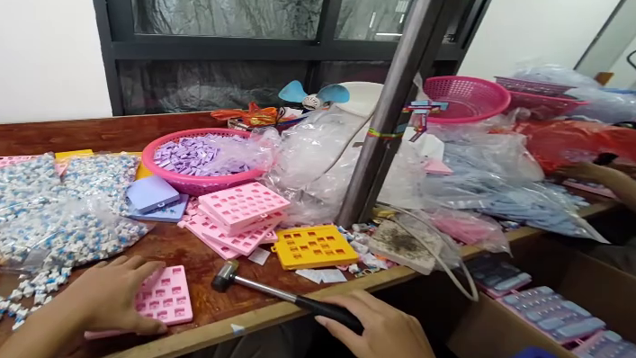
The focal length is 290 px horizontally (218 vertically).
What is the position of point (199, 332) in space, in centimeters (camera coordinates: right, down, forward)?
(-15.5, 26.8, 39.1)

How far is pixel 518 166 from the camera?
114.0 centimetres

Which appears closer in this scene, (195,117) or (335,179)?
(335,179)

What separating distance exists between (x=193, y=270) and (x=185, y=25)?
931mm

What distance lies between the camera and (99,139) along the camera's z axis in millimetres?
707

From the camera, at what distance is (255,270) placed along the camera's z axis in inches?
20.63

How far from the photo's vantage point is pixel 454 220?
2.504ft

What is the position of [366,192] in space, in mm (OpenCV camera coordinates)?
(83, 32, 629)

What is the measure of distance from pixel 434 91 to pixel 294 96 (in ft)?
2.795

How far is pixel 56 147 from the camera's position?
0.644 meters

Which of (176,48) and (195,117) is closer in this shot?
(176,48)

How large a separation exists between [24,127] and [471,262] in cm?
128.0

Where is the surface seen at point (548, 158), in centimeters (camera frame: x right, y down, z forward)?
(73.7, -11.5, 131.9)

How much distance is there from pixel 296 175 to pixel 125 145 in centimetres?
56.7

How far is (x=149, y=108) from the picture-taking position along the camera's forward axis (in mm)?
936

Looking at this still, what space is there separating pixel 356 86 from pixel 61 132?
3.116 ft

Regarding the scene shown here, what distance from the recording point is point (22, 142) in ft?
1.918

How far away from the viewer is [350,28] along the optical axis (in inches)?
48.42

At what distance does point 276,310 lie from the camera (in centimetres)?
45.8

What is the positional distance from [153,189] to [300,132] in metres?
0.380
